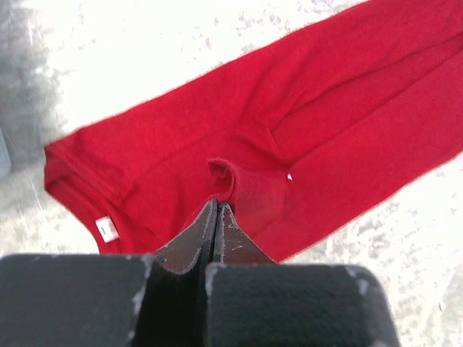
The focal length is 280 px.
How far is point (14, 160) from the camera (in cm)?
33.6
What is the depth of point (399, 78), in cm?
40.2
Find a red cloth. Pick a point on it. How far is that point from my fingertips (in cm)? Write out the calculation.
Where the fingertips would meet: pixel (219, 209), depth ≈ 14.9 cm
Red cloth: pixel (348, 106), depth ≈ 39.0 cm
Ahead = object depth − fingertip depth = 39.0 − 14.9 = 24.1 cm
Right of the fingertips ≈ 16.9 cm
Down from the fingertips ≈ -11.3 cm
Total distance = √(ahead² + right² + down²) = √(24.1² + 16.9² + (-11.3)²) = 31.5 cm
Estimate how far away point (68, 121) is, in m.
0.34
